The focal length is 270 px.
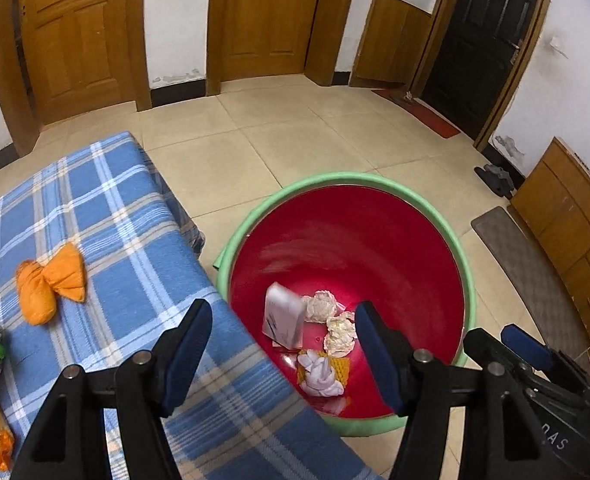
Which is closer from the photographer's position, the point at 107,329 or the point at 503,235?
the point at 107,329

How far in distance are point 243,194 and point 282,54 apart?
4.724ft

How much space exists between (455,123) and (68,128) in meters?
3.082

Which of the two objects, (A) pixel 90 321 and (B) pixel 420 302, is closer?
(A) pixel 90 321

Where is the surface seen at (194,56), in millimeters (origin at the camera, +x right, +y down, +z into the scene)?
(-578, -1068, 1203)

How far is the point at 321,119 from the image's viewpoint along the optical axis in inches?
57.57

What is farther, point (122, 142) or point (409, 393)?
point (122, 142)

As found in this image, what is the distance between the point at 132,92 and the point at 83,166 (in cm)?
161.1

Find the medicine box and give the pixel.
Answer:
(284, 322)

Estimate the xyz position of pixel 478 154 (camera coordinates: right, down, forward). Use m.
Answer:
(1.493, -0.680, 1.707)

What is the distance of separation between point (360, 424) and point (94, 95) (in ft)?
6.541

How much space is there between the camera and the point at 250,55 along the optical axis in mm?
1570

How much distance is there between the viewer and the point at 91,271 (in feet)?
0.502

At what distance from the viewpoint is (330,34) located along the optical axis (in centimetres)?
151.3

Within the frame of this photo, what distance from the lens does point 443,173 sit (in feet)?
4.488

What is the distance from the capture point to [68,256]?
142mm

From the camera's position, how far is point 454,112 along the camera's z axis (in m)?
1.941

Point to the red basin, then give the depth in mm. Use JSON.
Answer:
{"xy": [381, 204], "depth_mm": 285}

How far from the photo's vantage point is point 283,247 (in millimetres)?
327
